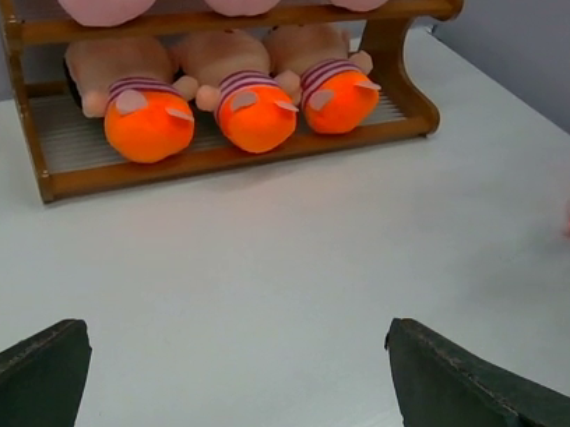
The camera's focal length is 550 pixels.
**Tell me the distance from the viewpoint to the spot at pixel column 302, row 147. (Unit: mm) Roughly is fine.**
643 mm

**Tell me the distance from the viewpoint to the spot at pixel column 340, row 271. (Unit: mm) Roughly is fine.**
543 mm

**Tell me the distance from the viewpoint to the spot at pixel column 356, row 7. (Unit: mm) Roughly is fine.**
583 mm

